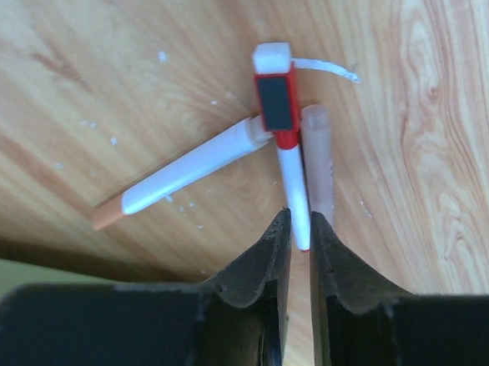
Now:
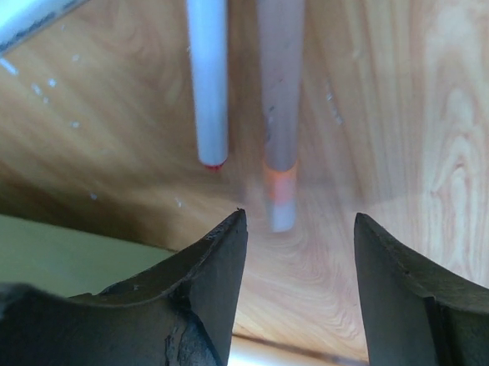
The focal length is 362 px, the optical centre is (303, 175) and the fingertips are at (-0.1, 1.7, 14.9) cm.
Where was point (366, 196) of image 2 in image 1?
[397, 262]
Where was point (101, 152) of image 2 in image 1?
[213, 242]
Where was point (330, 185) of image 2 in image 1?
[370, 257]
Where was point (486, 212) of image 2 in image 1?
out of view
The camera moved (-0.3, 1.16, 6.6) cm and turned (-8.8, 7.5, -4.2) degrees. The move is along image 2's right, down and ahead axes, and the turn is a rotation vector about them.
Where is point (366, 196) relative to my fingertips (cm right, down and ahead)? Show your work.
Match in image 1: (397, 262)
Lens distortion: small
With the camera's turn undone = (397, 262) rotated by (8.8, -7.5, 4.2) degrees = (342, 208)
Shift in x = 342 - 366 = -24 px
Pixels from centre = 342 - 303 = 39 px
Depth = (focal length * move right - pixels from centre * move ahead) / shift = (362 * (-0.3) - 39 * 6.6) / (-24) = (-108.6 - 257.4) / (-24) = -366 / (-24) = 15.2 cm
Right of the camera = (x - centre x) * depth / focal length = (366 - 303) * 15.2 / 362 = 2.6 cm
Down from the camera = (y - centre y) * depth / focal length = (196 - 175) * 15.2 / 362 = 0.9 cm
Offset = (right, down, depth) - fingertips = (2.6, 0.9, 15.2) - (-0.1, 1.7, 14.9) = (2.7, -0.8, 0.3) cm
Would the fingertips close on that exact spot? maybe
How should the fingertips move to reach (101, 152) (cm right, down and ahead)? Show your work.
Match in image 1: (213, 242)
Lens distortion: small
With the camera's turn undone = (213, 242) rotated by (8.8, -7.5, 4.2) degrees = (160, 179)
Shift in x = 160 - 101 = 59 px
Pixels from centre = 160 - 303 = -143 px
Depth = (focal length * move right - pixels from centre * move ahead) / shift = (362 * (-0.3) - (-143) * 6.6) / 59 = (-108.6 - (-943.8)) / 59 = 835.2 / 59 = 14.2 cm
Right of the camera = (x - centre x) * depth / focal length = (101 - 303) * 14.2 / 362 = -7.9 cm
Down from the camera = (y - centre y) * depth / focal length = (152 - 175) * 14.2 / 362 = -0.9 cm
Offset = (right, down, depth) - fingertips = (-7.9, -0.9, 14.2) - (-0.1, 1.7, 14.9) = (-7.8, -2.6, -0.7) cm
Would the fingertips close on that exact spot? no
